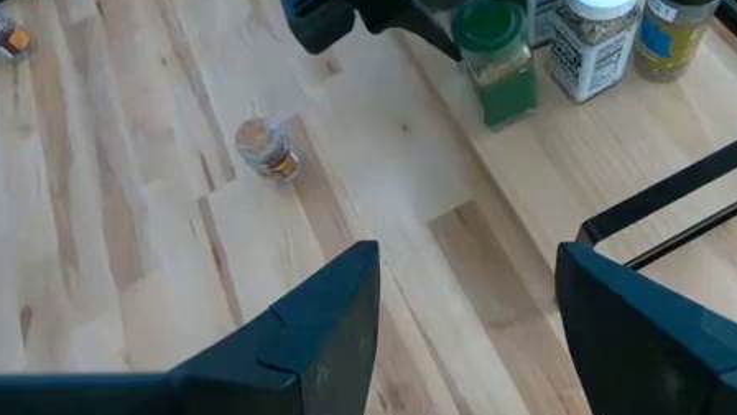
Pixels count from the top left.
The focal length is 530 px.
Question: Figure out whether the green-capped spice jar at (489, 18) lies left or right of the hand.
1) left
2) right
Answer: 2)

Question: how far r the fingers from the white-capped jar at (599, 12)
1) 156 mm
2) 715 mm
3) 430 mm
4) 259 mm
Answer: 4)

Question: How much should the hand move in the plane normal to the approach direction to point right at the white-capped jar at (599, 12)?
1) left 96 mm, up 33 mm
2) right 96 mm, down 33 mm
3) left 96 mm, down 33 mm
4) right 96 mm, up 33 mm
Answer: 4)

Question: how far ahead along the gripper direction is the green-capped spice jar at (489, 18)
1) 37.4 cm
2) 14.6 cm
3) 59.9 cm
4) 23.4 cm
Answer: 4)

